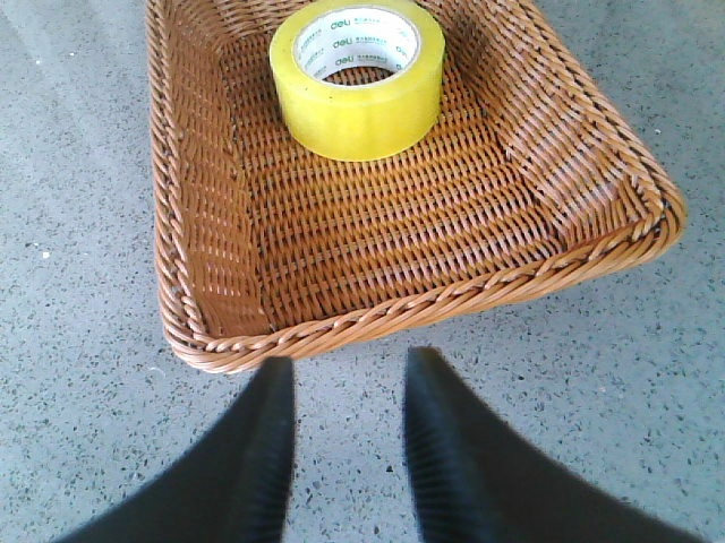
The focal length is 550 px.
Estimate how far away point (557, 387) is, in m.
0.276
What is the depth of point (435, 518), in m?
0.082
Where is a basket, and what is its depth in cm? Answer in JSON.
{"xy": [296, 253], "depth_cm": 31.9}
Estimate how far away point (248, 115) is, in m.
0.393
